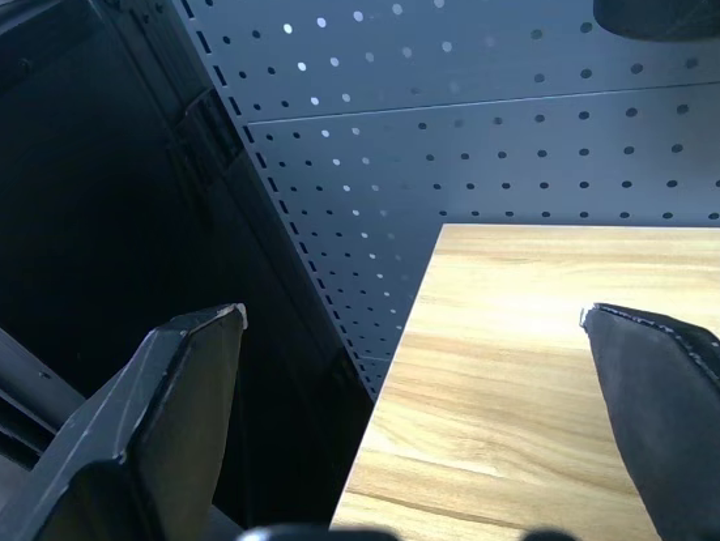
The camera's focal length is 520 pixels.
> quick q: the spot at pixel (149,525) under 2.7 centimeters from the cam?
no
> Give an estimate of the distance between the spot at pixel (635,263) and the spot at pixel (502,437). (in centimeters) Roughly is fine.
14
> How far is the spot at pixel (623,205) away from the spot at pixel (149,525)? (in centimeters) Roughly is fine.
34
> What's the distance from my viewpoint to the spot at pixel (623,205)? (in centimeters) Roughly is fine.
33
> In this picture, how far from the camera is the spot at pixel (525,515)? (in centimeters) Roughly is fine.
23
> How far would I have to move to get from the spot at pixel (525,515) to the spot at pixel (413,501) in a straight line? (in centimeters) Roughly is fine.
6
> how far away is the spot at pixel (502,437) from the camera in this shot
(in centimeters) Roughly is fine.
26
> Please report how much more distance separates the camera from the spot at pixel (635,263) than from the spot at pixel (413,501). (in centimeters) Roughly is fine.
6
